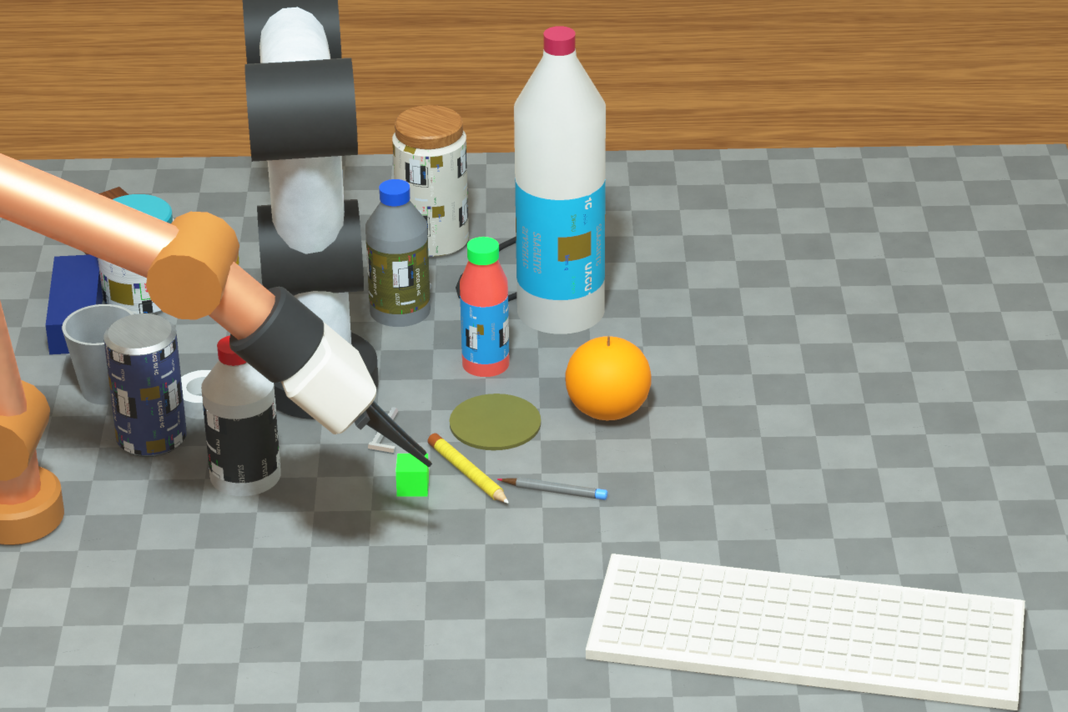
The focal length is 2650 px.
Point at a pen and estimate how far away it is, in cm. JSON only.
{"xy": [556, 488], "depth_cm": 240.7}
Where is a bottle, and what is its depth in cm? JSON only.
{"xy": [560, 192], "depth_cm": 253.6}
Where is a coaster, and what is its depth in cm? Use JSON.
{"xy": [495, 422], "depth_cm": 249.8}
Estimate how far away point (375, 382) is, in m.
2.534
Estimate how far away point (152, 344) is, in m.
2.401
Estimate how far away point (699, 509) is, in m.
2.390
